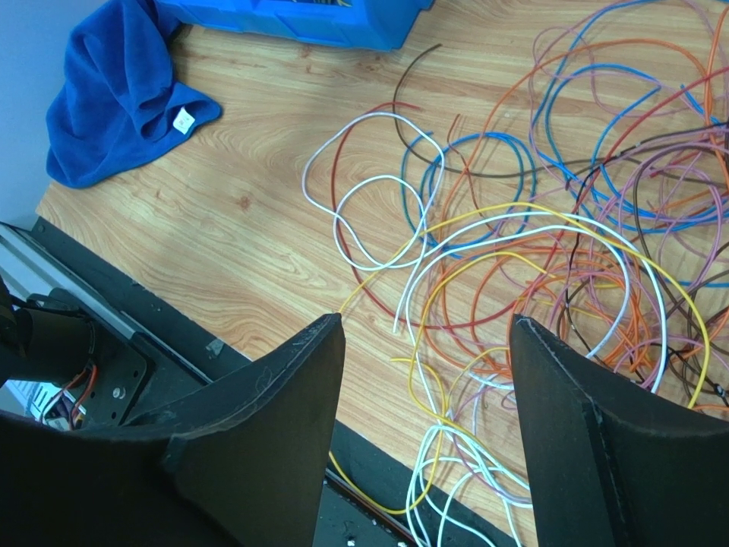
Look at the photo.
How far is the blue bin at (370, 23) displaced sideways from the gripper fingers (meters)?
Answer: Left: 0.044 meters
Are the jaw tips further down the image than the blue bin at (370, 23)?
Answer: Yes
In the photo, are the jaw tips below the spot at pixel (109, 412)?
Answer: No
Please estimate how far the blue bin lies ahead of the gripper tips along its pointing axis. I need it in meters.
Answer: 0.303 meters
